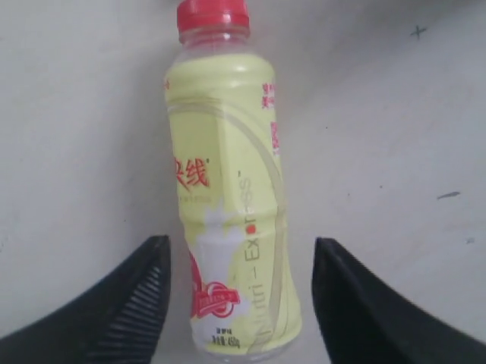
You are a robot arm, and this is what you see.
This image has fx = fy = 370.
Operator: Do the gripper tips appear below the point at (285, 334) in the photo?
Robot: no
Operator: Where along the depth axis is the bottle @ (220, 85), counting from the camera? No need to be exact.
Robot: approx. 185 mm
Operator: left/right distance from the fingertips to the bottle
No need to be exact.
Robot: 12 mm left
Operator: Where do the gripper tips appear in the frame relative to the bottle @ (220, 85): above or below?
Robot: below
